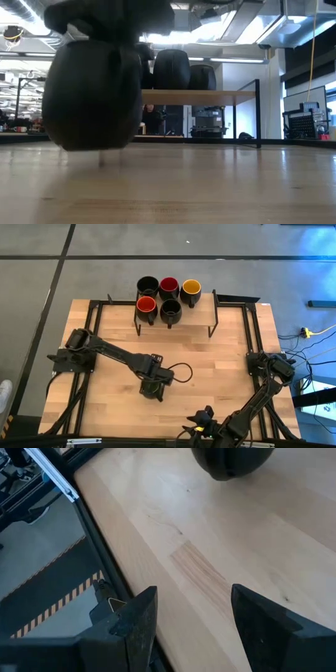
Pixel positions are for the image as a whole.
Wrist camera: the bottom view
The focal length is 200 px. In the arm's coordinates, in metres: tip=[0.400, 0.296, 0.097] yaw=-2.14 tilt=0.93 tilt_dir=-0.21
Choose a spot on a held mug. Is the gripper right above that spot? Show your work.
Held mug: pixel (232, 460)
Where the gripper would land: (236, 626)
Gap right in the image ≈ 0.030 m
Gap up in the image ≈ 0.158 m
Image right, in the arm's axes = (cos(yaw), sin(yaw)) = (cos(-2.14), sin(-2.14)) = (-0.539, -0.842)
Image up, in the arm's axes = (-sin(yaw), cos(yaw)) = (0.842, -0.539)
Move = gap right * image right + gap up * image up = 0.030 * (-0.539, -0.842) + 0.158 * (0.842, -0.539) = (0.117, -0.110) m
Target = tip + move = (0.400, 0.296) + (0.117, -0.110) = (0.517, 0.186) m
Length of the move = sqrt(0.117^2 + (-0.110)^2) = 0.161 m
Lined up (within 0.02 m)? 0.161 >= 0.02, so no
